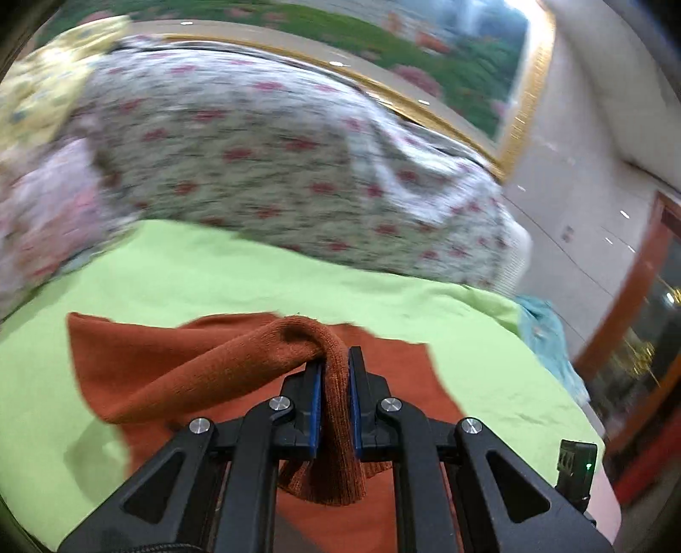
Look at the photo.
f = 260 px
the spot at pixel [260, 275] distance from lens (millimeters) ... 479
distance from camera to the spot at pixel [545, 340] (millimeters) ... 970
the spot at pixel [207, 322] or the spot at pixel [380, 446] nearer camera ... spot at pixel [380, 446]
the spot at pixel [219, 376] distance to camera (millimeters) ... 101
direct distance the spot at pixel [545, 340]–the spot at pixel [380, 446] (millimeters) ... 1394
farther item, the spot at pixel [256, 415] vs the spot at pixel [385, 263] ... spot at pixel [385, 263]
spatial distance the spot at pixel [260, 275] to the spot at pixel [385, 263] (millimeters) ... 316
